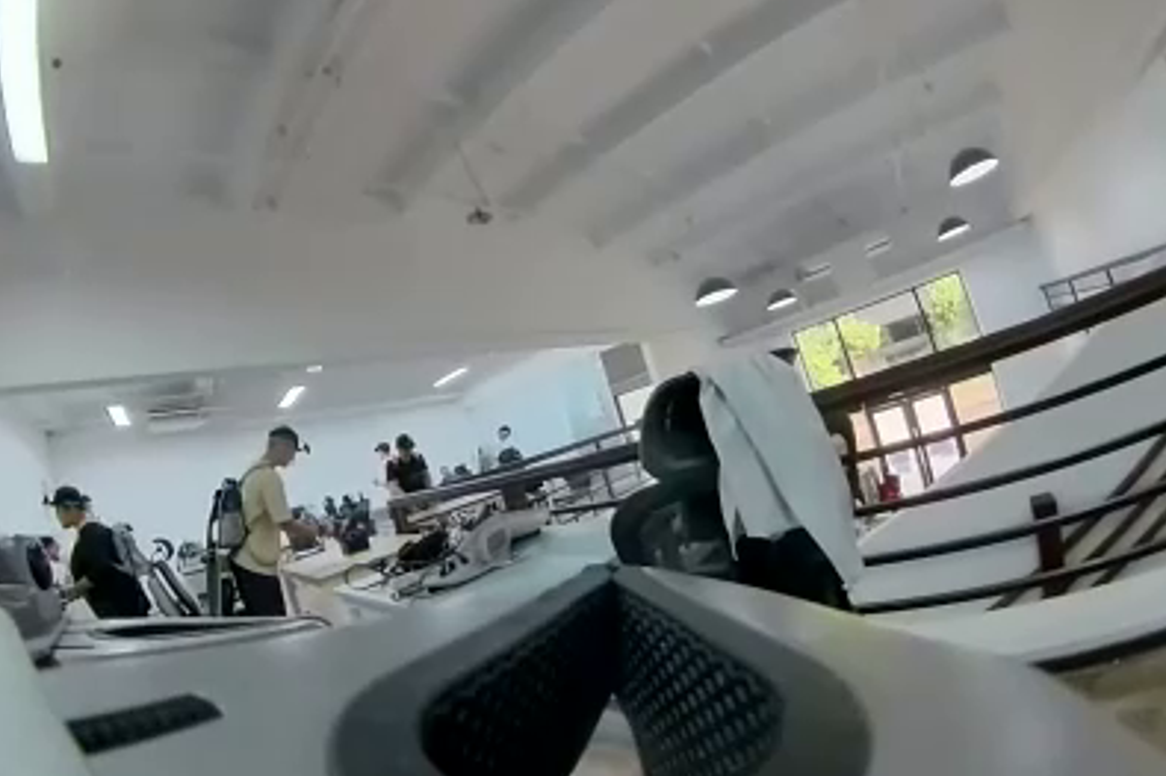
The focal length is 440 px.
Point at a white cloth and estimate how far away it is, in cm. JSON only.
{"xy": [777, 485], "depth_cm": 61.2}
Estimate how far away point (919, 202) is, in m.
5.878
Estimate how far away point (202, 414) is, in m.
5.021
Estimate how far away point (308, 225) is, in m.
3.652
